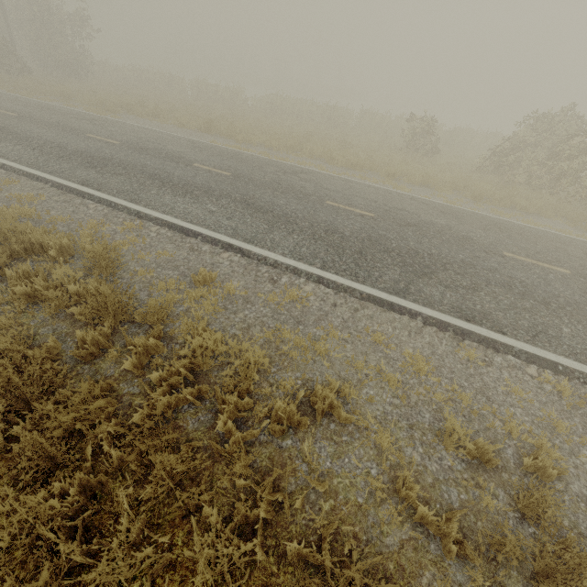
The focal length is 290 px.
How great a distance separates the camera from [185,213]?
7.34 m

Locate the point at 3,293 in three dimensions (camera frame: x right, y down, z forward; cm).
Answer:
(-455, 1, 460)

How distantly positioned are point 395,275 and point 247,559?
5218mm

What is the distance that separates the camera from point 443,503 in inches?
121

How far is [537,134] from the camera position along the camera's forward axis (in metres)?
13.7

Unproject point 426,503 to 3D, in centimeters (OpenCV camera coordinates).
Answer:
(138, 220, 306)

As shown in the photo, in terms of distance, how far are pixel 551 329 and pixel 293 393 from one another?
5.02 m

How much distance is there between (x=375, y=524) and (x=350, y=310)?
3190 mm

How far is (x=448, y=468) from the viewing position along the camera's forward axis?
3.37 metres

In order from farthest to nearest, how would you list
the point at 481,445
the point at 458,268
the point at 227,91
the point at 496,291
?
the point at 227,91 → the point at 458,268 → the point at 496,291 → the point at 481,445

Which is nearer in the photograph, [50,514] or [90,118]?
[50,514]

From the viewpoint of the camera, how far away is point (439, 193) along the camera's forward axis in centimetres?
1248

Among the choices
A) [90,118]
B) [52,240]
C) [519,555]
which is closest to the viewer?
[519,555]

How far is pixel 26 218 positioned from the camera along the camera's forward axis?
257 inches

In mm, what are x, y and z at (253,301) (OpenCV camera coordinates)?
(-716, 140, 5270)

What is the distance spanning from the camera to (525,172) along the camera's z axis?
45.7ft

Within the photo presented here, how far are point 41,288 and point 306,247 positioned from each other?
4.80m

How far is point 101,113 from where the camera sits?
1605 centimetres

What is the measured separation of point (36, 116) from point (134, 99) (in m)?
8.31

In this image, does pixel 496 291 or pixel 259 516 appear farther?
pixel 496 291

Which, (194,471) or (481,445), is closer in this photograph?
(194,471)
